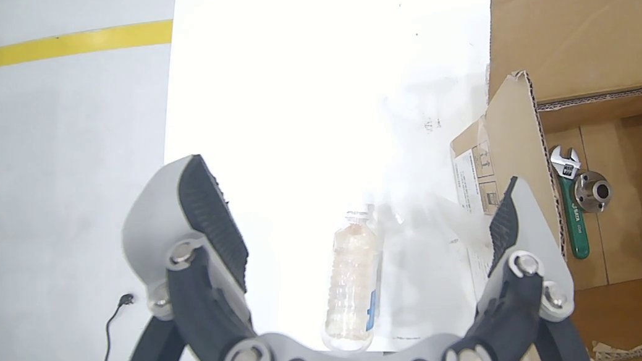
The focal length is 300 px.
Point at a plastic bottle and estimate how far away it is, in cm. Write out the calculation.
Position in the image: (350, 282)
Opposite edges: (330, 275), (379, 280)
Apparent size = √((379 − 330)² + (280 − 275)²) = 49 px
Real size ≈ 6.7 cm
Depth = focal length × real size ÷ apparent size = 300 × 6.7 ÷ 49 = 41.0 cm
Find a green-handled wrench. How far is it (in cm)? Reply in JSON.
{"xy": [573, 212], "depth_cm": 40.0}
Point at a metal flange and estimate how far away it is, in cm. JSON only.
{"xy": [595, 193], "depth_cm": 37.9}
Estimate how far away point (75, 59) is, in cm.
117.4
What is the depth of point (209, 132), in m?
0.45
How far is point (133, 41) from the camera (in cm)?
113.7
